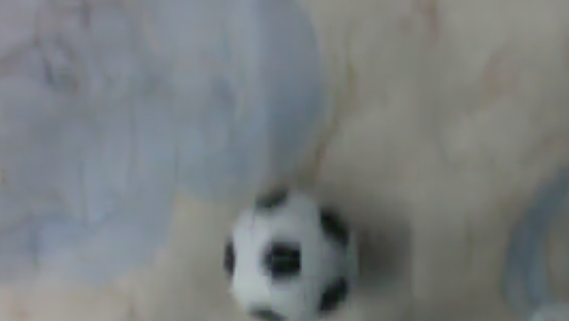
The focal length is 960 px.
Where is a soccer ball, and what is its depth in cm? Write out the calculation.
Pixel: (291, 245)
Edges: (231, 232), (350, 291)
Apparent span = √((350 − 231)² + (291 − 232)²) = 133 px
Actual span ≈ 3.8 cm
Distance = focal length × actual span / apparent span = 960 × 3.8 / 133 = 27.4 cm
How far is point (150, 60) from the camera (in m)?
0.288
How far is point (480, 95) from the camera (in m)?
0.282
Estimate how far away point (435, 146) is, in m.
0.284
